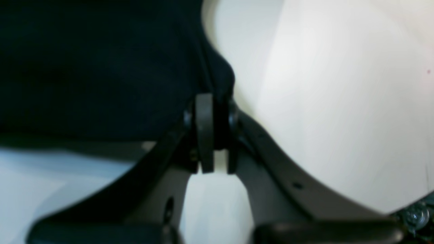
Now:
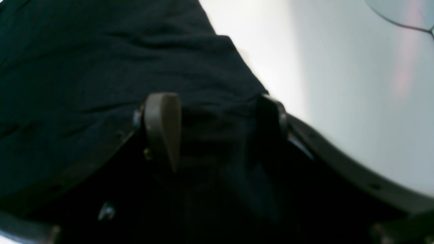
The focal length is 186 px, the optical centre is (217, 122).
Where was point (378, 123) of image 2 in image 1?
out of view
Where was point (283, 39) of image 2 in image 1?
out of view
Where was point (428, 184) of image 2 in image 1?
out of view
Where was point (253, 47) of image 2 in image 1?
out of view
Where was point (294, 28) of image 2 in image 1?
out of view
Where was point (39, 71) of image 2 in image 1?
out of view
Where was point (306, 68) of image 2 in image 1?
out of view
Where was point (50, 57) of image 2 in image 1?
out of view
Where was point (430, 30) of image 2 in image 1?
out of view
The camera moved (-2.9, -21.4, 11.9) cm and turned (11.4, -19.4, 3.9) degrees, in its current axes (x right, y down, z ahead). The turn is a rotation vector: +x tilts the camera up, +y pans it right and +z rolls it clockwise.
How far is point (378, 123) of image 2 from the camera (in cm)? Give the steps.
In image 1: out of view, so can't triangulate
Estimated depth ≈ 12.8 cm
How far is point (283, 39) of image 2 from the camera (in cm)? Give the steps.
In image 1: out of view, so can't triangulate
Estimated depth ≈ 14.8 cm
